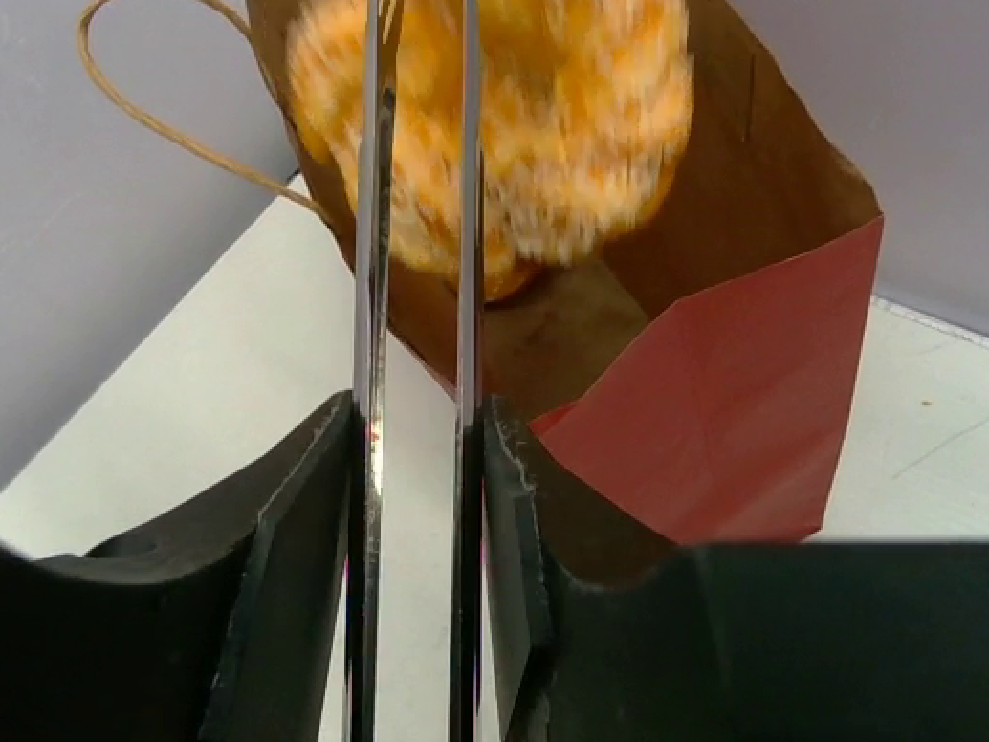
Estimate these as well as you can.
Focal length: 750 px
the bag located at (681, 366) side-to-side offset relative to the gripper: Right by 0.074 metres
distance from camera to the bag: 0.219 metres
